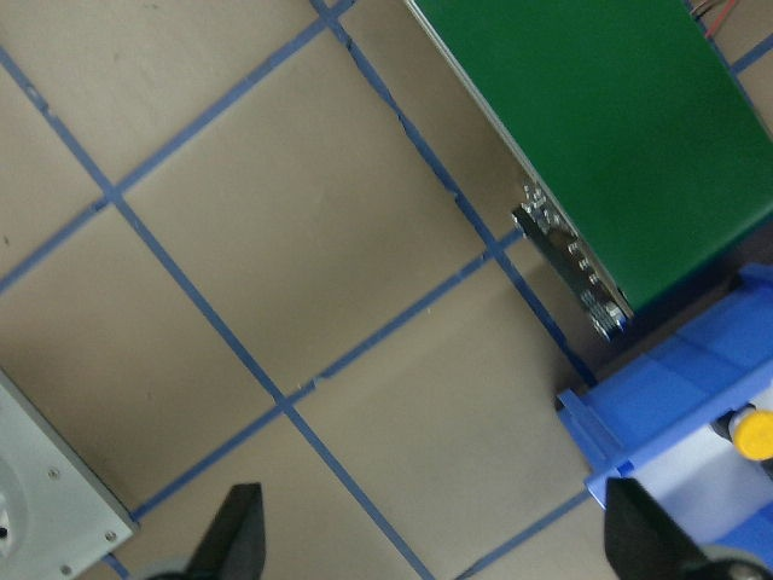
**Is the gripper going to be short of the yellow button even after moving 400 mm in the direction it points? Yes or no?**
no

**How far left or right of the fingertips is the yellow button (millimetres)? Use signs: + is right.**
252

